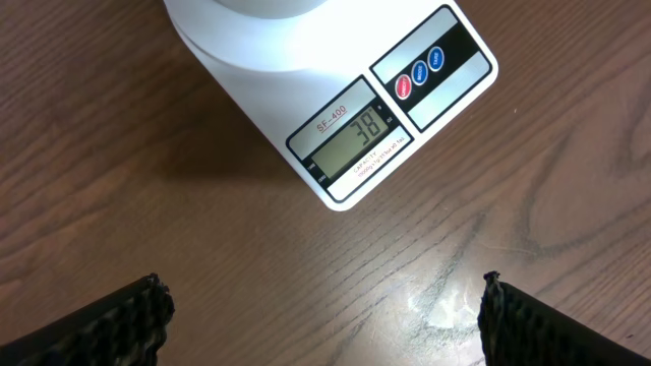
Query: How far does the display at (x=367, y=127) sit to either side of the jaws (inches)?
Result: 1.0 to the right
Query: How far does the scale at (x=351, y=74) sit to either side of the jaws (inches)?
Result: 0.6 to the right
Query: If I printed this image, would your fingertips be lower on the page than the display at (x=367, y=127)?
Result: yes
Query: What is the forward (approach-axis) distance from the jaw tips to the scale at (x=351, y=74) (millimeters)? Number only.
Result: 151
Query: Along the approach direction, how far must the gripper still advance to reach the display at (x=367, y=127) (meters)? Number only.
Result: 0.140
